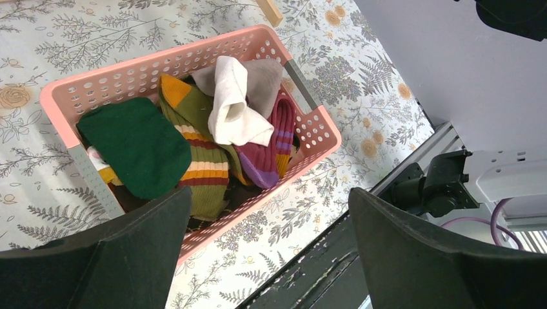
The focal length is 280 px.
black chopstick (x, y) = Not in frame.
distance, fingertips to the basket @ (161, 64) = 257 mm.
